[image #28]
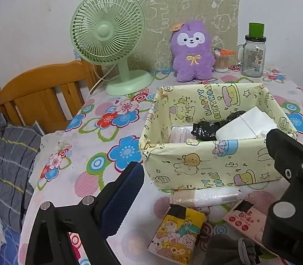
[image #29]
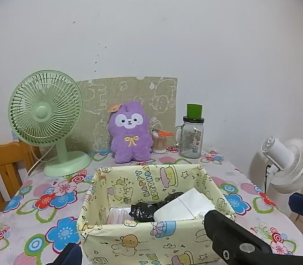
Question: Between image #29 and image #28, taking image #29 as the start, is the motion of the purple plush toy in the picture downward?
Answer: no

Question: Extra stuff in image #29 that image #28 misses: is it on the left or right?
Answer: right

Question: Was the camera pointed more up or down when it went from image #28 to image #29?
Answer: up

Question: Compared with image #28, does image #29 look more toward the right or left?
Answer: right

